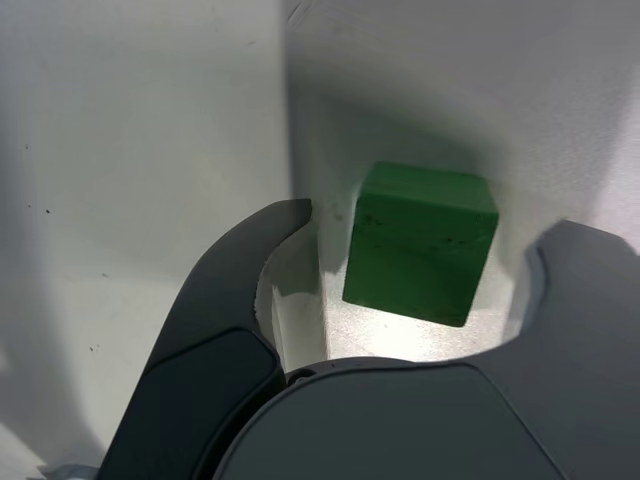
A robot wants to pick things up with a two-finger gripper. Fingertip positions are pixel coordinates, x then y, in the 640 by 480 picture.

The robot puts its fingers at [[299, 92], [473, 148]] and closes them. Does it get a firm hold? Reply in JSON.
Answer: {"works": false, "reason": "finger_hits_object"}

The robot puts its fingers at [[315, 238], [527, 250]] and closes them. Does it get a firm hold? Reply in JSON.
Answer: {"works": true}

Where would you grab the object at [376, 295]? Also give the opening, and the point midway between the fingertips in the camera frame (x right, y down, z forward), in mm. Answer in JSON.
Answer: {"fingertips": [[336, 210], [508, 240]], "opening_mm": 62, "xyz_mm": [37, -6, 142]}

